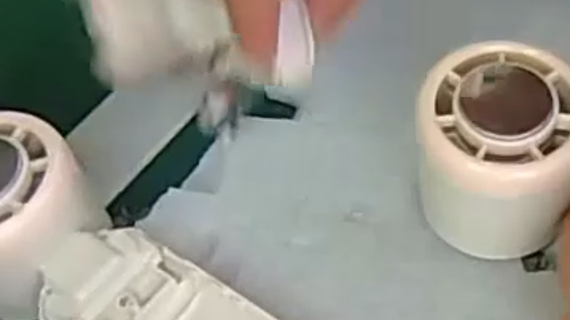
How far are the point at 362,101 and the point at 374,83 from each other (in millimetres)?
11

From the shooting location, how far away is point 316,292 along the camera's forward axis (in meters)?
0.31

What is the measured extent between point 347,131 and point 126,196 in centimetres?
9.0

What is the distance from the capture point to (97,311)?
31.1cm

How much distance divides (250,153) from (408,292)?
0.09 m

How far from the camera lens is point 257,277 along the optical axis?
0.32 metres

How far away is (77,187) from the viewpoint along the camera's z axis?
329 mm

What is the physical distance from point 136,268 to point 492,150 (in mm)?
125

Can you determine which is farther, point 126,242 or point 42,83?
point 42,83

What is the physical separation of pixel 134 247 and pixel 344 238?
0.07 m

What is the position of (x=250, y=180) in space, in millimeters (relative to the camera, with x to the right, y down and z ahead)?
(-12, 8, 348)

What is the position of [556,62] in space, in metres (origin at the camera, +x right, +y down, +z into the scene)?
(0.087, -0.031, 0.283)

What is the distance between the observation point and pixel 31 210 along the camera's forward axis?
31.6cm

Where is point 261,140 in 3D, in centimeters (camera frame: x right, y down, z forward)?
(-0.8, -0.7, 35.8)

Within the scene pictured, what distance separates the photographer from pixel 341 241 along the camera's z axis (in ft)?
1.07

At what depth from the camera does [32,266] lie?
31.9 cm

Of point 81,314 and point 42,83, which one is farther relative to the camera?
point 42,83

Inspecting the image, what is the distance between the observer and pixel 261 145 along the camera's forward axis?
0.36m

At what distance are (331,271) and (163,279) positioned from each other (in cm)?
5.6

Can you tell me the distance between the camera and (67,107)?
0.62 meters

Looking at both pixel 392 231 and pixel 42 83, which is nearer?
pixel 392 231
